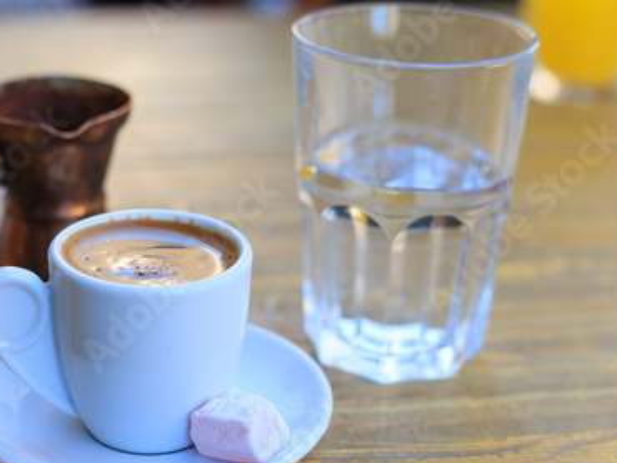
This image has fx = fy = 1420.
The distance between the camera and the pink and white turkish delight at (x=239, y=428) comes out to 43.7 centimetres.
Between the cup handle at (x=20, y=330) and the white espresso cup at (x=119, y=340), the distance is 3.8 centimetres.
In the real scene, the pink and white turkish delight at (x=239, y=428) and the coffee crema foam at (x=149, y=252) are separated by 6.9 centimetres, point to point.
In the real scene, the surface at (x=376, y=114) and the surface at (x=476, y=357) are separated by 10.1 centimetres, point to point.
Ranking the surface at (x=481, y=177) and the white espresso cup at (x=119, y=340) by depth, the farther comes out as the surface at (x=481, y=177).
The distance between the lens and the coffee crema foam at (x=149, y=252) is 46.6 centimetres.
The segment joining the surface at (x=297, y=372) and the surface at (x=481, y=177) has a length of 11.0 centimetres.
From where the picture was taken, the cup handle at (x=20, y=330) is about 45.8 centimetres away.
